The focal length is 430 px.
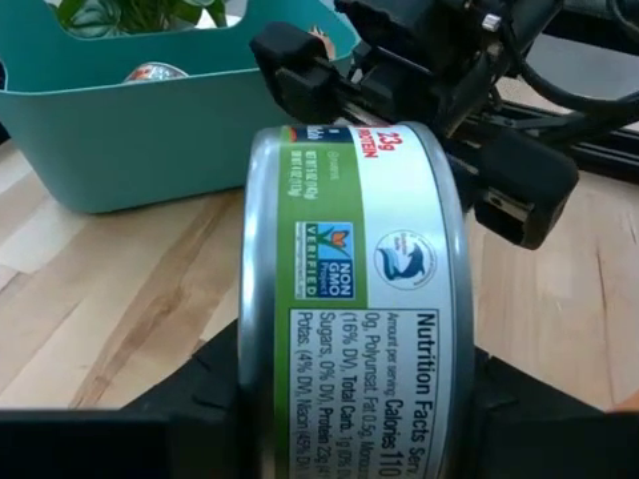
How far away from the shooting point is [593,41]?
2.221 feet

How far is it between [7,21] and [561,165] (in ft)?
1.325

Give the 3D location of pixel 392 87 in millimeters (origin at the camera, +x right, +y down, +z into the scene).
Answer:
(36, -76, 217)

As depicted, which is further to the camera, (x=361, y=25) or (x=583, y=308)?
(x=583, y=308)

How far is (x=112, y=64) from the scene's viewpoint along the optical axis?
39.6 centimetres

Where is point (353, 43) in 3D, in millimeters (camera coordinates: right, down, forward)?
(26, -153, 339)

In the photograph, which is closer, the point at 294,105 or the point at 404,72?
the point at 404,72

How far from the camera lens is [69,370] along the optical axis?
0.825ft

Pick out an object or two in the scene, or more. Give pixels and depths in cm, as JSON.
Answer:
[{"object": "round tin can", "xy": [353, 268], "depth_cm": 6.1}]

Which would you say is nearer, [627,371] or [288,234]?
[288,234]

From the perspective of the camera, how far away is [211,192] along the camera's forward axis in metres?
0.376

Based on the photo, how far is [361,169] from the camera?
0.232 feet

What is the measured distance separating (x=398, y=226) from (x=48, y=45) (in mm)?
426

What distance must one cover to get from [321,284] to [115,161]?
285mm

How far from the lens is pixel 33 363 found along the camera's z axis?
251mm

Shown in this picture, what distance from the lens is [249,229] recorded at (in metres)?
0.066

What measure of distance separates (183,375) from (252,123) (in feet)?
0.890

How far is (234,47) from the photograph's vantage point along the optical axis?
1.442ft
